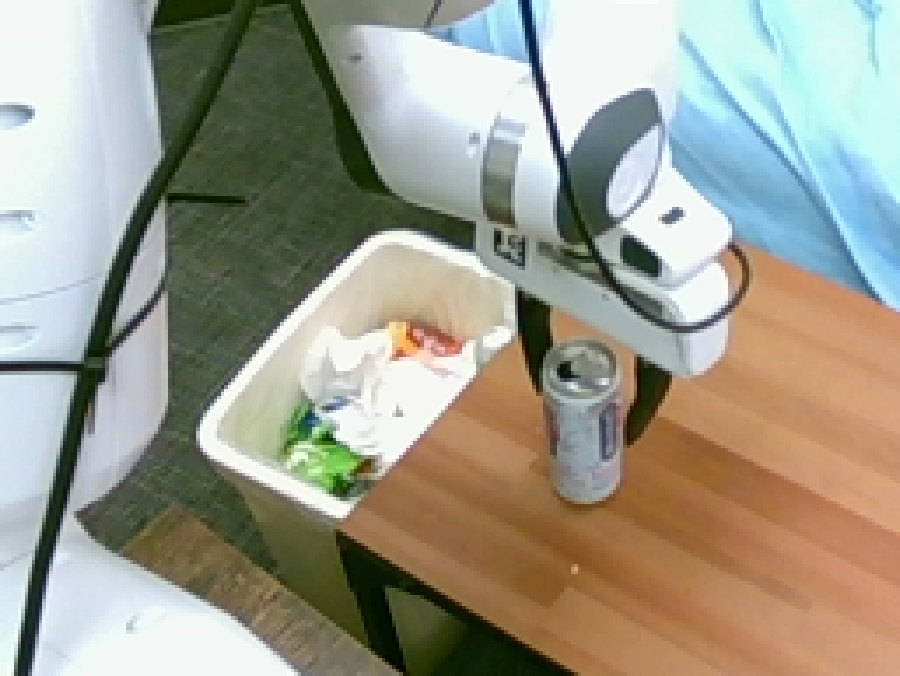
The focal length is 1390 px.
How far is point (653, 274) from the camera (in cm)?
87.1
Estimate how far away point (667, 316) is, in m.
0.903
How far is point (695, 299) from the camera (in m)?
0.879
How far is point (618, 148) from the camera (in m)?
0.762
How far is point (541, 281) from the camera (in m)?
0.972
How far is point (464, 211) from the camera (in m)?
0.801
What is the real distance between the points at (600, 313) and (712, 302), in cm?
9.0
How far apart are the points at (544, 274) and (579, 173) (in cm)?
22.1
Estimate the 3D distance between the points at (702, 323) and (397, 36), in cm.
27.4
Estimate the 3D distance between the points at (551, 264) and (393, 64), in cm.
23.9
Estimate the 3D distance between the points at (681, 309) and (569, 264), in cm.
10.1
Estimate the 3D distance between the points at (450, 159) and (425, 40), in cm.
7.4
